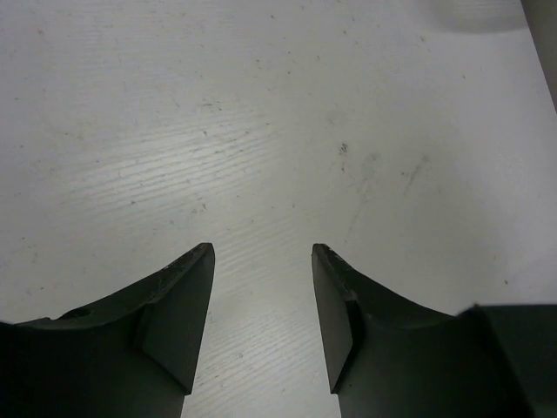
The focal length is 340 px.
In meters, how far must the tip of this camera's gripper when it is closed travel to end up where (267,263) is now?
0.094

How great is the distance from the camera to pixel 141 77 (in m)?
0.218

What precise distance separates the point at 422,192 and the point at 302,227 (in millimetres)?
140

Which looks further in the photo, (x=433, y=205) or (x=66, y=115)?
(x=433, y=205)

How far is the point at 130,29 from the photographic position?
219 mm

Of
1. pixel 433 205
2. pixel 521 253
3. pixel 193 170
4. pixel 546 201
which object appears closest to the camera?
pixel 193 170

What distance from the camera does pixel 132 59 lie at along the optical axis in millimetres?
217

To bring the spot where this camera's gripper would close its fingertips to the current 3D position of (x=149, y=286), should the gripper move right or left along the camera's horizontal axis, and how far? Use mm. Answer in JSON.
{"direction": "left", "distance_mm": 30}

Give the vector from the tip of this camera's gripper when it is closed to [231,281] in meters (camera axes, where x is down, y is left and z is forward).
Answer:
(0.029, 0.023, 0.079)

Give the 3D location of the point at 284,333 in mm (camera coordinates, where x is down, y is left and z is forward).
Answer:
(85, -9, 241)

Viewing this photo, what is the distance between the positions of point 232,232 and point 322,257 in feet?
0.373

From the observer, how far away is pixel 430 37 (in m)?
0.357

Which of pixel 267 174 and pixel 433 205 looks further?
pixel 433 205

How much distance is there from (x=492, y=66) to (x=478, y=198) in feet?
0.568

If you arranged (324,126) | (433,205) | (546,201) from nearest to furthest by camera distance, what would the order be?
(324,126), (433,205), (546,201)

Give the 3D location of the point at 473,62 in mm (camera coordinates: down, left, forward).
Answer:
(-175, -233, 388)

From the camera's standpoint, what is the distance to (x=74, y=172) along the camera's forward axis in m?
0.194

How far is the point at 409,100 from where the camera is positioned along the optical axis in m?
0.330

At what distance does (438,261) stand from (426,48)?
22.1 cm

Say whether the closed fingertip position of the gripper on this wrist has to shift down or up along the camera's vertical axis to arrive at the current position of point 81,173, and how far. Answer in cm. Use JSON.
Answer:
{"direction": "up", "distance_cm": 4.0}

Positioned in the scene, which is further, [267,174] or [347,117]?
[347,117]

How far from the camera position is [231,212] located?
0.234m

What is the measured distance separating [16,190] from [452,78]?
1.330 feet

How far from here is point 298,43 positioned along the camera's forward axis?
10.93 inches

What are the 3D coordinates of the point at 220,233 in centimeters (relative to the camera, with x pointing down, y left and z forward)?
(1.3, 3.5, 22.9)

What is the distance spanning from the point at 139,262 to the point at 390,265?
203mm

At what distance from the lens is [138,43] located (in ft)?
0.722
